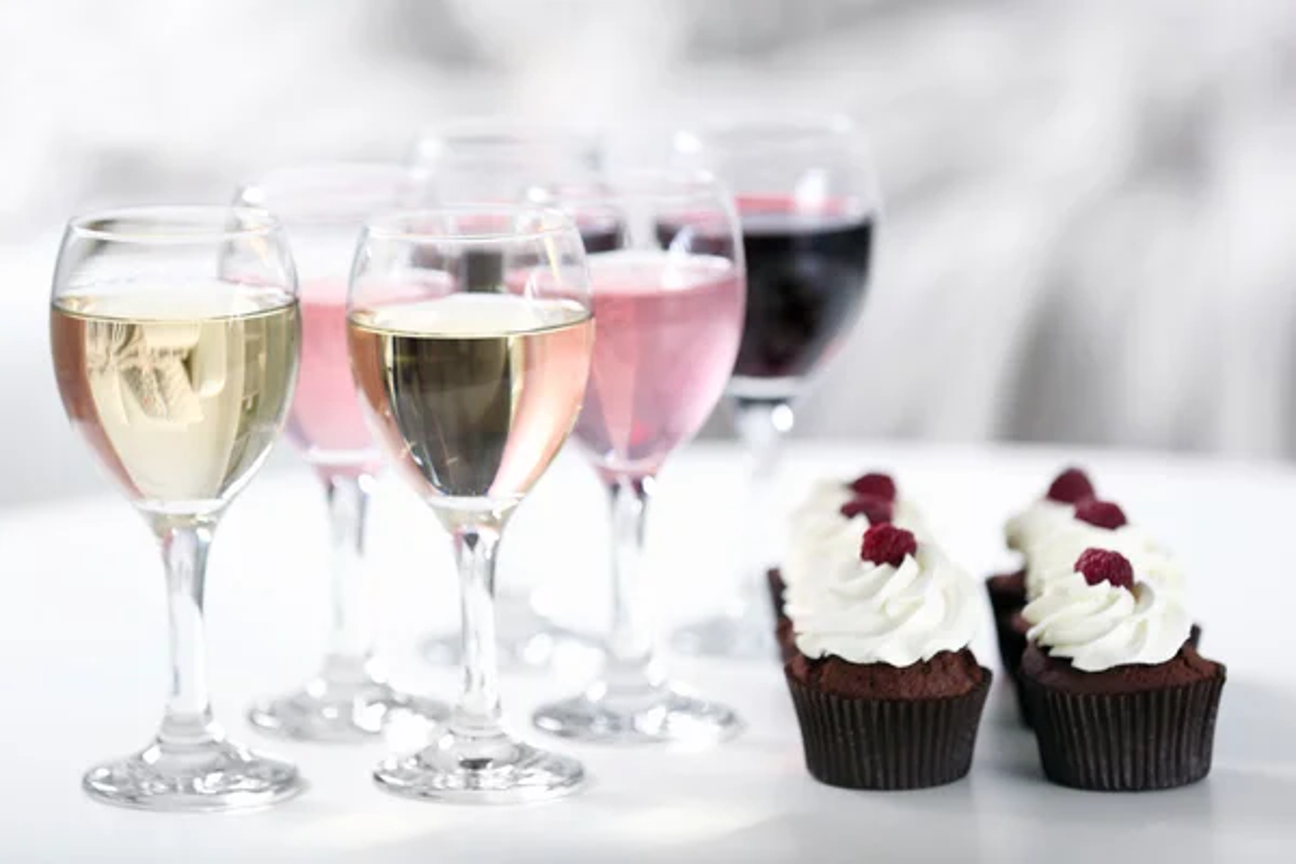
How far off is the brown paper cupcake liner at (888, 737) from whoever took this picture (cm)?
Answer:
104.8
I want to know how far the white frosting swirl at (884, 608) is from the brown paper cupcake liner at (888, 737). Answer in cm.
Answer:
4.3
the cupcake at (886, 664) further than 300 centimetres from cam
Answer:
no
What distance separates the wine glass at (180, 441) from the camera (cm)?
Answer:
104.2
